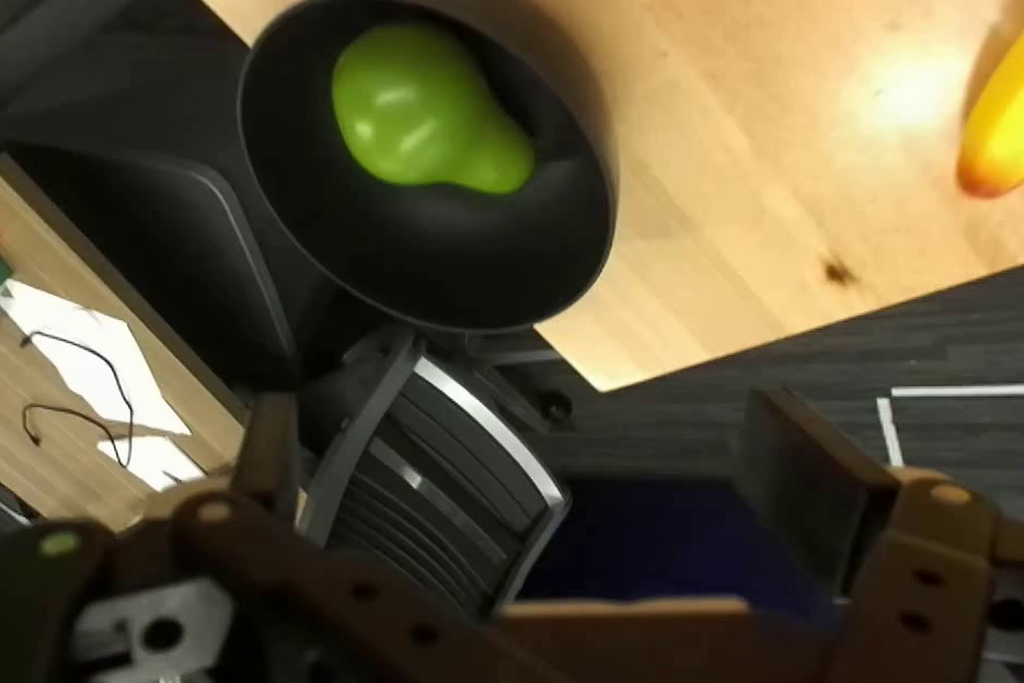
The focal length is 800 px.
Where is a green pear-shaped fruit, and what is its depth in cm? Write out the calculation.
Position in the image: (429, 129)
Endpoints: (362, 165), (484, 80)
Apparent size = √((484 − 362)² + (165 − 80)²) = 149 px
Actual size ≈ 6.3 cm
Distance = focal length × actual size / apparent size = 800 × 6.3 / 149 = 33.8 cm
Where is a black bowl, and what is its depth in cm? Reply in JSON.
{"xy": [473, 261], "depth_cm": 40.5}
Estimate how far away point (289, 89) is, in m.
0.364
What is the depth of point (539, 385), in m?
1.899
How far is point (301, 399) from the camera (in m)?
1.513
